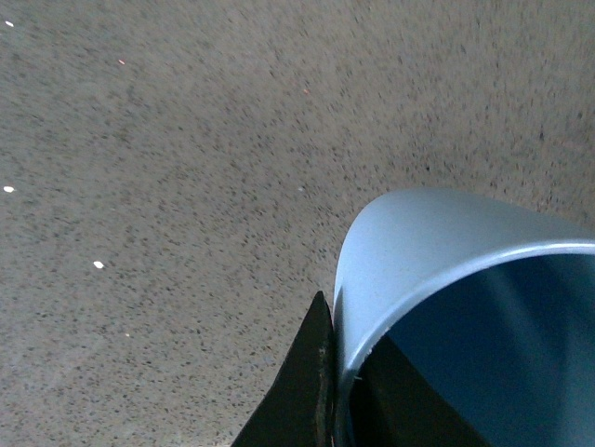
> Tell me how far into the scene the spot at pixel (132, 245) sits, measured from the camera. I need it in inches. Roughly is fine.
~10 in
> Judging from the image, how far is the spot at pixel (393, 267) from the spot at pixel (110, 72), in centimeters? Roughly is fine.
~27 cm
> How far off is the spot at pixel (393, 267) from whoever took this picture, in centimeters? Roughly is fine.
~8 cm
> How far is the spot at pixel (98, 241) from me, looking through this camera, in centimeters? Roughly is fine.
~26 cm
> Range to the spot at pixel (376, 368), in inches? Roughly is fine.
~3 in
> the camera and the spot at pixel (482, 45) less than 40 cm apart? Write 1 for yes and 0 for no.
1
